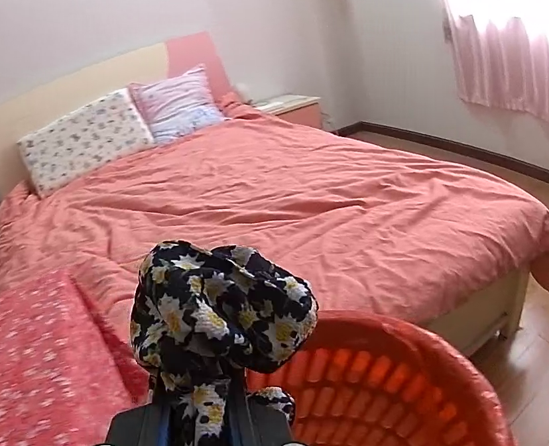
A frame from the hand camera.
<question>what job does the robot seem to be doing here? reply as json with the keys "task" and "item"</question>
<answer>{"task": "moving laundry or fabric around a basket", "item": "black cloth with a white and yellow floral print"}</answer>
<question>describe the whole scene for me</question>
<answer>this is a bedroom with a large bed covered in coral bedding, two patterned pillows, a small nightstand and a pink curtain by a bright window. in front, a gripper holds a bunched-up black floral cloth beside a red-orange plastic basket. some pink-red patterned fabric is at the lower left.</answer>
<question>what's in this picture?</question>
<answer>a gripper is holding a black floral cloth next to a red-orange plastic basket, with a big bed with coral bedding behind it.</answer>
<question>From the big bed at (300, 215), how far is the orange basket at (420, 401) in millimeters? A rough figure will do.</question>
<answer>approx 791 millimetres</answer>
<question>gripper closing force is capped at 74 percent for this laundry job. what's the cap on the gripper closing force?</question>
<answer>it's capped at 74 percent.</answer>
